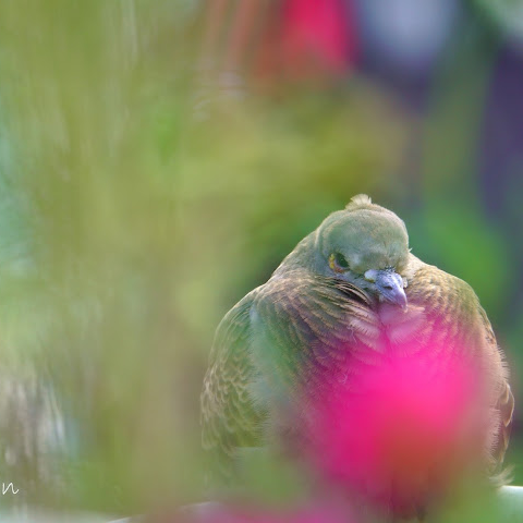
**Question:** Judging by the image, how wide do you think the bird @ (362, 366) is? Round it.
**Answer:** Around 5 inches, I'd say.

